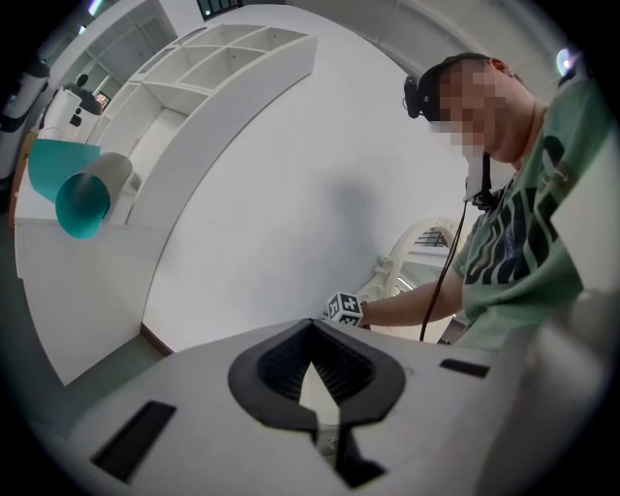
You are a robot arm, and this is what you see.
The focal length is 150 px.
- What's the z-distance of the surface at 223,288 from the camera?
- 22.3 in
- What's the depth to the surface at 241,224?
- 22.3 in
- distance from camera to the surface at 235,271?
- 22.5 in
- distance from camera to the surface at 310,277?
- 23.9 in
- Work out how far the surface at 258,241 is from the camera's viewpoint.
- 22.7 in
